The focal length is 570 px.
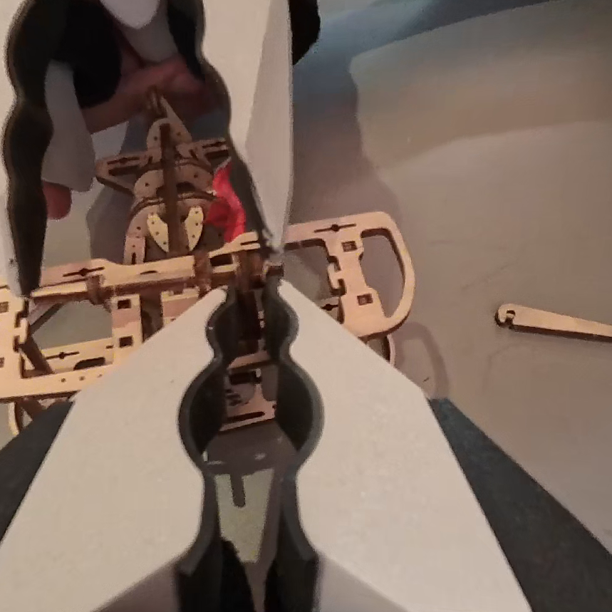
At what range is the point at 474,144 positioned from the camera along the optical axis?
26.0 cm

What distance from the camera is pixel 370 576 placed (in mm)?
67

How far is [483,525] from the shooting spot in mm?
75

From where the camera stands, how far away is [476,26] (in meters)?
0.31

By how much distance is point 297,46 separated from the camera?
0.657 ft

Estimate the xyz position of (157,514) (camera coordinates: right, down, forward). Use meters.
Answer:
(-0.020, 0.028, 0.072)

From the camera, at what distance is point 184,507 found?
0.241ft

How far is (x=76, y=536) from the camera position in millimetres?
69

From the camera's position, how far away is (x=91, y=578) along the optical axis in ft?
0.21

